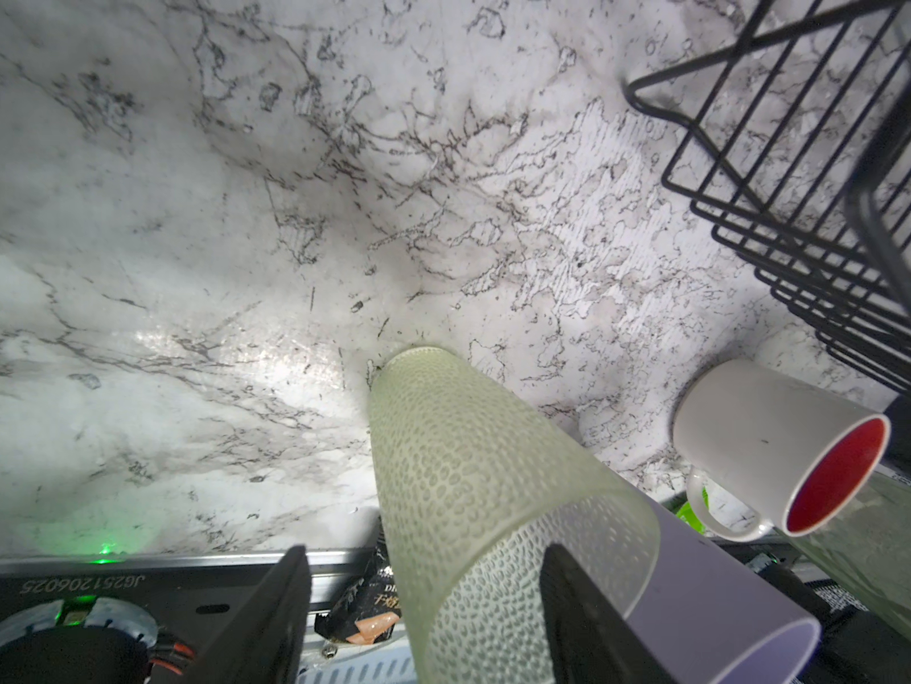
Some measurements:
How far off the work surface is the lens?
The camera is at 16.8 cm.
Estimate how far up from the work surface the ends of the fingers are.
The drop is 10.7 cm.
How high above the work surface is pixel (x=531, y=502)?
It's 11.1 cm up.
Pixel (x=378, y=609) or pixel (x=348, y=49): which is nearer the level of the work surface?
It's pixel (x=348, y=49).
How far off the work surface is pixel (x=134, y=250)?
Its height is 0.0 cm.
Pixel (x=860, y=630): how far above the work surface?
Its height is 9.6 cm.
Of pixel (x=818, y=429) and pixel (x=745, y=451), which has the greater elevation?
It's pixel (x=818, y=429).
